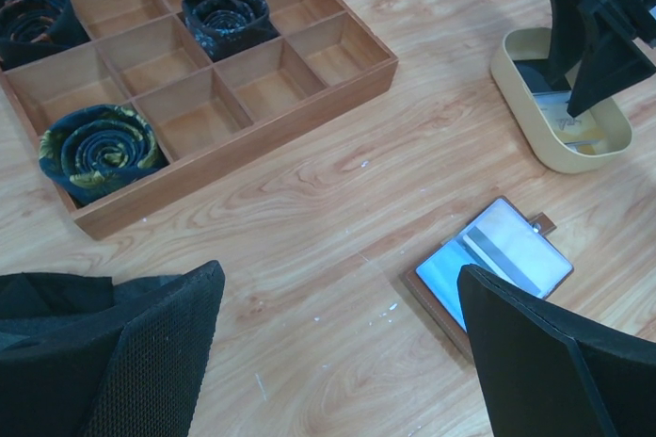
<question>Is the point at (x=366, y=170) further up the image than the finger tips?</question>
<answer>Yes.</answer>
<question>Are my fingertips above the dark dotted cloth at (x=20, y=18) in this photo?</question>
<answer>No.</answer>
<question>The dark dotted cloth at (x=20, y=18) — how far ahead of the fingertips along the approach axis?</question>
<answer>The dark dotted cloth at (x=20, y=18) is 12.2 in ahead.</answer>
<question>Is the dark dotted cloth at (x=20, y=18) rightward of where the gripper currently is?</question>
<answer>No</answer>
